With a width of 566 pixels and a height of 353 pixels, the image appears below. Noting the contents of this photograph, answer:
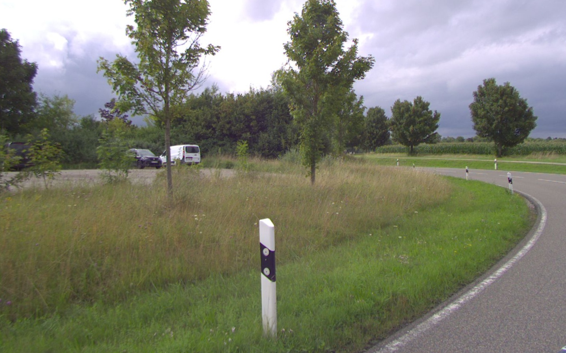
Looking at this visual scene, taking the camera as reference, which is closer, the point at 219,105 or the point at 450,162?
the point at 219,105

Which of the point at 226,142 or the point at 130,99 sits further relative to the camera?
the point at 226,142

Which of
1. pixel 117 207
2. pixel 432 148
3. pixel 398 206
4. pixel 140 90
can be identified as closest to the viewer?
pixel 117 207

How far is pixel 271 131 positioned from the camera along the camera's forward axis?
3760 cm

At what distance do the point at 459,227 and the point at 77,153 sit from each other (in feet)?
99.7

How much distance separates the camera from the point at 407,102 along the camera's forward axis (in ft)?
228

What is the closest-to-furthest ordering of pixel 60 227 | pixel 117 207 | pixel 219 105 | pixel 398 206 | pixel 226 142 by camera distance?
pixel 60 227 → pixel 117 207 → pixel 398 206 → pixel 226 142 → pixel 219 105

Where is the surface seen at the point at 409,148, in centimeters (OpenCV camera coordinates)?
(2285, -504, 7202)

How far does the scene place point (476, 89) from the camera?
2224 inches

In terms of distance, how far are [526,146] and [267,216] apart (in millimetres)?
68423

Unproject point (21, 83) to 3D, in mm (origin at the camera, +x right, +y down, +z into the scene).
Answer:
(-21321, -7288, 30423)

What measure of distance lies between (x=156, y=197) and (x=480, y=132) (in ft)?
184

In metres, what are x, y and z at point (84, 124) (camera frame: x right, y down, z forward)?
(-19.59, -4.91, 37.30)

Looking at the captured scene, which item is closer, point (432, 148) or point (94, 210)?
point (94, 210)

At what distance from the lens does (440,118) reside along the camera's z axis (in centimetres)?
7048

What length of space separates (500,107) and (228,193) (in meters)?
51.4

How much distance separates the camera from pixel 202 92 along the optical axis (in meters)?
41.4

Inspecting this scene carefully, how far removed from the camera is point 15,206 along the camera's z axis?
28.5ft

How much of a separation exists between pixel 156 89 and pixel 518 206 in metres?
10.8

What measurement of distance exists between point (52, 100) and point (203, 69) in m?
31.6

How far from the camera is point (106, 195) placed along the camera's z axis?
358 inches

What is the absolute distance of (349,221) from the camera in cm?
936

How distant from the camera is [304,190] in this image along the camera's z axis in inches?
529
